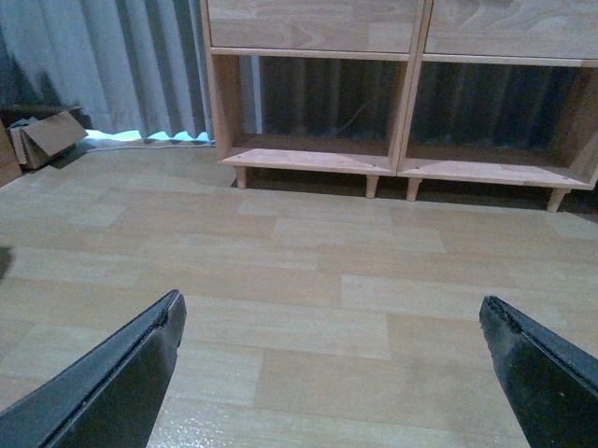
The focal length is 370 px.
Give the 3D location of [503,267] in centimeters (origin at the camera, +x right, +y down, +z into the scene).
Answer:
(53.3, 10.2, 96.6)

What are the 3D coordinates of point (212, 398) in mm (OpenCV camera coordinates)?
(-149, 294, 642)

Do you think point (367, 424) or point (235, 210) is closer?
point (367, 424)

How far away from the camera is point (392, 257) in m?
0.999

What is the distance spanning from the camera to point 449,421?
61.5 cm

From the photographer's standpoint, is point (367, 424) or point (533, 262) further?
point (533, 262)

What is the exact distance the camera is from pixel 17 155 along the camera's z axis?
1.378 m

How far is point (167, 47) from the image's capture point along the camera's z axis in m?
1.440

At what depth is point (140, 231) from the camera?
1.080 meters

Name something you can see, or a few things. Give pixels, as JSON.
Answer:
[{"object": "cardboard box", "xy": [52, 135]}]

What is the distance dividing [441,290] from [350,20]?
0.759m

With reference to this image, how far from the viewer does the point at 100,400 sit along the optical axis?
6.6cm

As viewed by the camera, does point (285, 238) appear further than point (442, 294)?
Yes

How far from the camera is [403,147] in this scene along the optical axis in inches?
47.27

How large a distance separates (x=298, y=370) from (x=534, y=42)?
3.383 ft

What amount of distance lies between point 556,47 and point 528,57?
0.066 meters

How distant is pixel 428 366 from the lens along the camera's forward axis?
70.8 cm

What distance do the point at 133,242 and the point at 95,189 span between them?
16.39 inches
